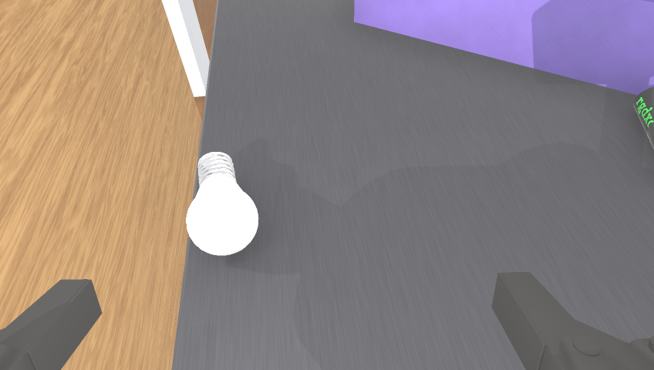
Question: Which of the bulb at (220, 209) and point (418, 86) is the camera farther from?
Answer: point (418, 86)

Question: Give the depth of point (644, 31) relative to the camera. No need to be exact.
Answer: about 22 centimeters

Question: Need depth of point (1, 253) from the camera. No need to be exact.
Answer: about 42 centimeters

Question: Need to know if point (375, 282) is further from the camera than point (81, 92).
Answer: no

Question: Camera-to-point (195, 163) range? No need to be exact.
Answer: about 124 centimeters

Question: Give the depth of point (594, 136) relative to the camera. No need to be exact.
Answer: about 22 centimeters

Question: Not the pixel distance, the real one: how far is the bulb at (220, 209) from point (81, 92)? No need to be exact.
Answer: about 58 centimeters

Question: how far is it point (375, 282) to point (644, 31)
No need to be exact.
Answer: about 21 centimeters

